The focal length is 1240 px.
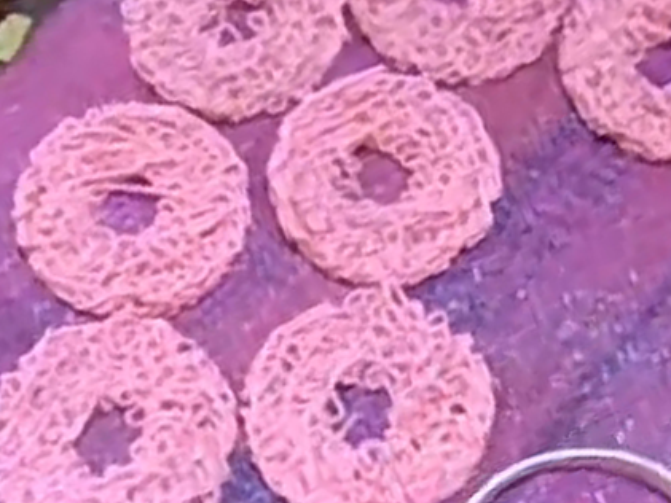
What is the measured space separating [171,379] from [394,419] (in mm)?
74

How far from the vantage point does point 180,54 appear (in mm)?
458

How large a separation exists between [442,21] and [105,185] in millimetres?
137

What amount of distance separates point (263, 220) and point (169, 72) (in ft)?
0.222

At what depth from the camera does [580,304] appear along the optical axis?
0.418 m

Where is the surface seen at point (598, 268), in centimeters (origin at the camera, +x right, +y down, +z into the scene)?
(9.0, 0.6, 42.3)

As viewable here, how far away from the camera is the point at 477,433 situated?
1.284 ft

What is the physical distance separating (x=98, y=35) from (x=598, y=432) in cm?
23.5

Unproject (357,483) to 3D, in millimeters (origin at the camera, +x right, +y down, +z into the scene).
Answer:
(7, 73, 385)

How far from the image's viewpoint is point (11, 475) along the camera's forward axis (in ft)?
1.271

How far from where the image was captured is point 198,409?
1.302 feet

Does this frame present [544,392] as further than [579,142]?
No

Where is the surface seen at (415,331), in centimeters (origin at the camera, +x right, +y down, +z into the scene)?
(2.6, 2.7, 40.9)

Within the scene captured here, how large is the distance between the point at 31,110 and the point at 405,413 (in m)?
0.179

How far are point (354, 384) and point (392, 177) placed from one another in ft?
0.262

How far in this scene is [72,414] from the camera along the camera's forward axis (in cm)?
39.8

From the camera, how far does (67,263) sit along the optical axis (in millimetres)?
424

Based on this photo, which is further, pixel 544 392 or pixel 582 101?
pixel 582 101

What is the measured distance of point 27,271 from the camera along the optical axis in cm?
43.1

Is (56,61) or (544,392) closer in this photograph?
(544,392)

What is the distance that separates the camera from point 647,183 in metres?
0.436
